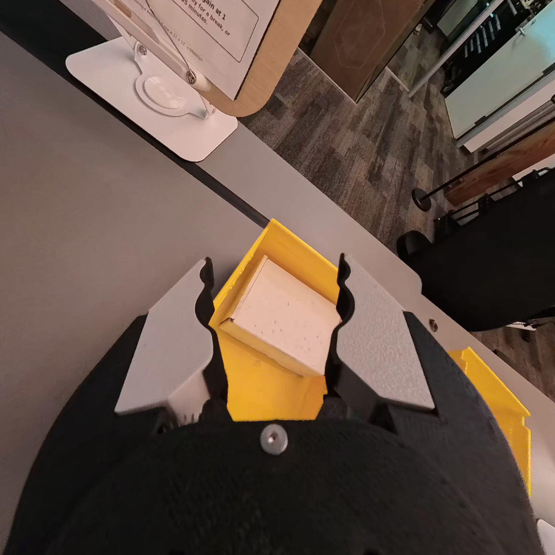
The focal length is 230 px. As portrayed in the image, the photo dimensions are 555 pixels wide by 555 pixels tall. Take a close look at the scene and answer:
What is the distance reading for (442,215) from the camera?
2315 mm

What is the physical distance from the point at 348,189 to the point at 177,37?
1692 mm

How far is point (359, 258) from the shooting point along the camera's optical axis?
50.4cm

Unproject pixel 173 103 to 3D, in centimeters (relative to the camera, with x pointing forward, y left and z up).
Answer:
(39.3, 17.6, 29.4)

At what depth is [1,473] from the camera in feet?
0.672

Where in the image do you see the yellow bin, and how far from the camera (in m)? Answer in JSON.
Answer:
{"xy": [297, 252], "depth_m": 0.320}

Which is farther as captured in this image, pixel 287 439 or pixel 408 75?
pixel 408 75

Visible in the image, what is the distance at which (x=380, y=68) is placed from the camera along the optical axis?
2008 mm

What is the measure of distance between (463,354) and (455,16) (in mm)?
6448

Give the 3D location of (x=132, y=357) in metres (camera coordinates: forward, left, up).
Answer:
(0.073, 0.045, -0.025)

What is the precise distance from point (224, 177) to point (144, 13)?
0.198 m

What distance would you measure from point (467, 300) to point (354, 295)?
0.881 meters

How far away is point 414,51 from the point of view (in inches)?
142.78

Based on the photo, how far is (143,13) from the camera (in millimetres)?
243

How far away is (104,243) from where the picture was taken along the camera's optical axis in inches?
11.59

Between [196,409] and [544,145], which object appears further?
[544,145]

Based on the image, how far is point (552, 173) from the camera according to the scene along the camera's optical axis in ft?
1.622

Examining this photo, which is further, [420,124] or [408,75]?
[408,75]
